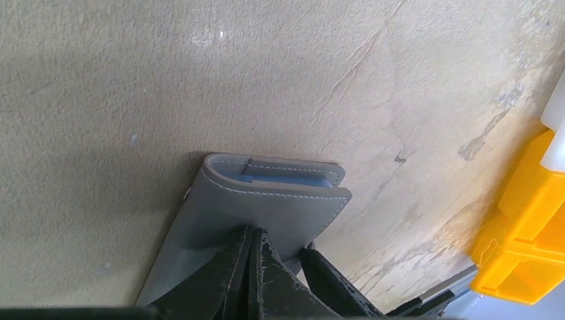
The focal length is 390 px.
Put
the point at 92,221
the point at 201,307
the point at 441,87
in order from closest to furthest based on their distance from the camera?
the point at 201,307 → the point at 92,221 → the point at 441,87

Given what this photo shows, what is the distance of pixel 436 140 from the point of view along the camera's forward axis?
22.4 cm

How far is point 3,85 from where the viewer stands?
8.6 centimetres

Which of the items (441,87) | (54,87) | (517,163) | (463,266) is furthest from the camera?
(463,266)

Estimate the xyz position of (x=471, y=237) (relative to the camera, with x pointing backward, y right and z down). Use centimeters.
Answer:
(-41.9, 20.5, 8.5)

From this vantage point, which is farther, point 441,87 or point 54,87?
point 441,87

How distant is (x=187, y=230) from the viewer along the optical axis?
137mm

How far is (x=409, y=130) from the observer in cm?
20.0

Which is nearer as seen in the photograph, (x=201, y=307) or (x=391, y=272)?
(x=201, y=307)

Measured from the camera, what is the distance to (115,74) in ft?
0.324

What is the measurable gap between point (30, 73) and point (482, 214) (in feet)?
1.325

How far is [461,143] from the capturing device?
24.7 cm

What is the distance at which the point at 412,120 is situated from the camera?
0.196 metres

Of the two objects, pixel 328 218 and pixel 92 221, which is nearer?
pixel 92 221

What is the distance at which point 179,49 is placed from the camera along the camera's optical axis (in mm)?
104

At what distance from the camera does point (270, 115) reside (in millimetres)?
138

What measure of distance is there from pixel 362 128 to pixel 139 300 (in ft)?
0.409

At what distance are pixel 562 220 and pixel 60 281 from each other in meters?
0.411

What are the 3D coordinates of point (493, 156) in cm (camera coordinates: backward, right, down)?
(-29.4, 16.0, -0.3)

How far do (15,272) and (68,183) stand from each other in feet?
0.126

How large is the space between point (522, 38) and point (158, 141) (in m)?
0.193

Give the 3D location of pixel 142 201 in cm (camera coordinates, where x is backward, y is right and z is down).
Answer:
(-13.1, -4.8, 1.4)

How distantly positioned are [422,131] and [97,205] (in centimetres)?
16.3
